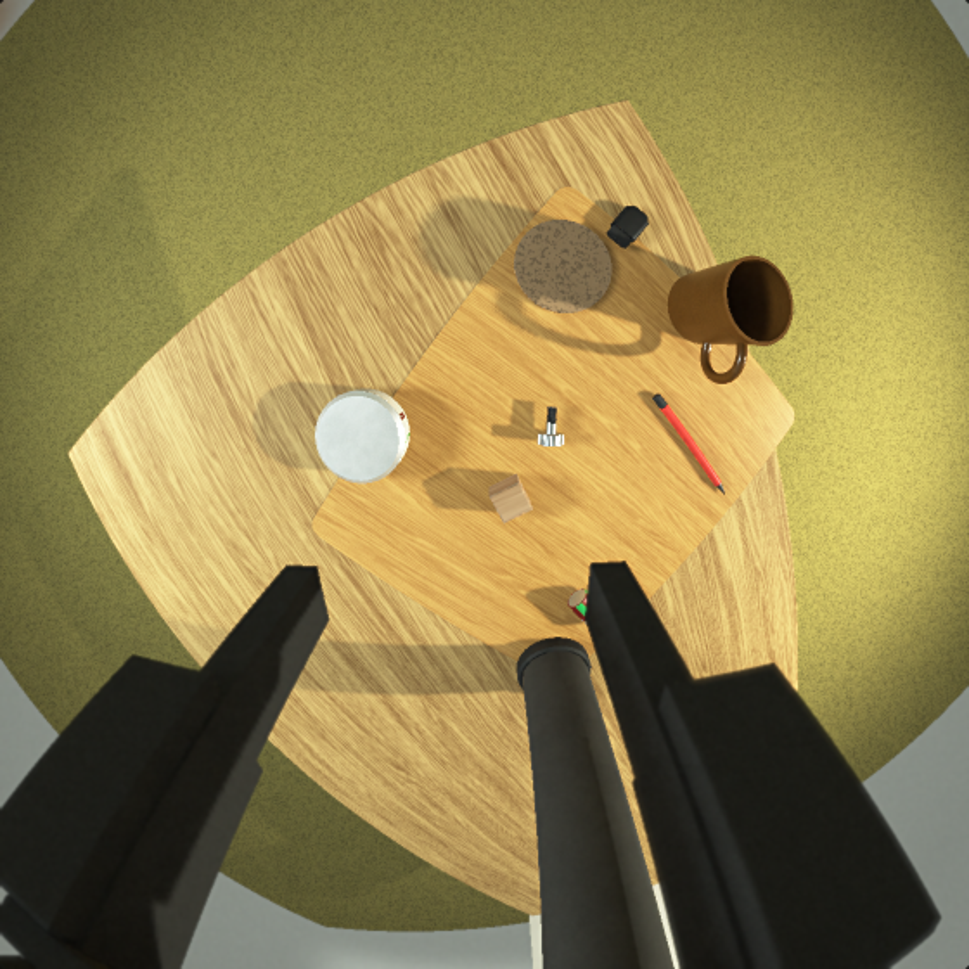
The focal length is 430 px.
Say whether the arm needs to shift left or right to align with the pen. Right.
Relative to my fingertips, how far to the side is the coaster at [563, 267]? 3in to the right.
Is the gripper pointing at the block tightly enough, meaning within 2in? No.
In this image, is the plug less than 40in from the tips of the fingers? Yes.
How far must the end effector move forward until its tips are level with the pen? 12in.
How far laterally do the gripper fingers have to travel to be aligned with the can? 4in to the left.
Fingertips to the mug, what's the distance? 15in.
